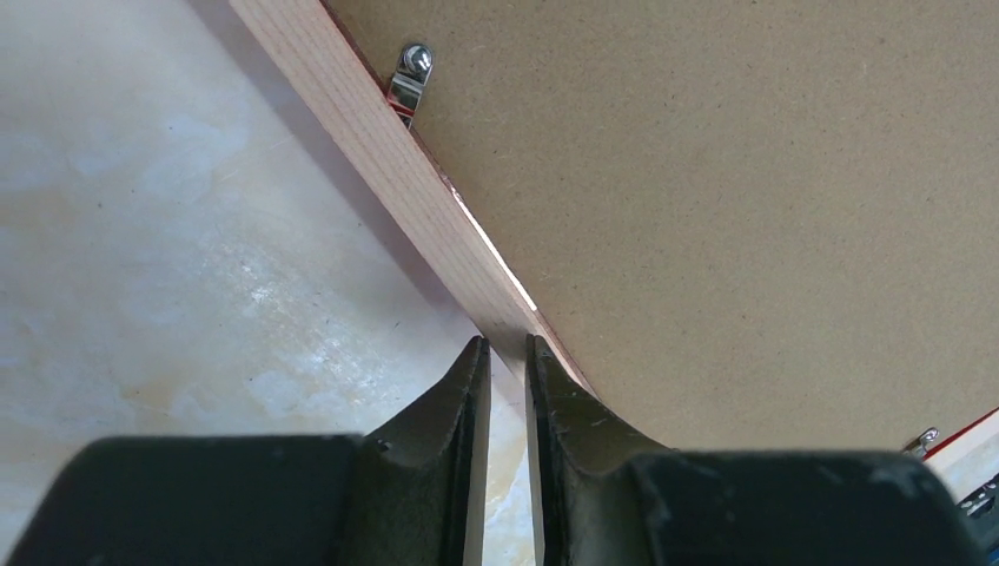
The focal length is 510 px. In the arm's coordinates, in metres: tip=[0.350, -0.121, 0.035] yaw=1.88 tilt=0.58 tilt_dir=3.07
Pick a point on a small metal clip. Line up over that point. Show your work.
Small metal clip: pixel (414, 65)
Where the gripper would land: (508, 348)
Offset right in the image: about -0.022 m
Offset up in the image: about 0.077 m
Image right, in the arm's axes = (cos(yaw), sin(yaw)) = (cos(1.88), sin(1.88)) = (-0.304, 0.953)
Image up, in the arm's axes = (-sin(yaw), cos(yaw)) = (-0.953, -0.304)
Move = offset right * image right + offset up * image up = -0.022 * (-0.304, 0.953) + 0.077 * (-0.953, -0.304) = (-0.067, -0.044) m
Target = tip + move = (0.350, -0.121) + (-0.067, -0.044) = (0.283, -0.165) m
Distance to move = sqrt((-0.067)^2 + (-0.044)^2) = 0.080 m
Lined up before moving (within 0.02 m)? 0.080 >= 0.02, so no
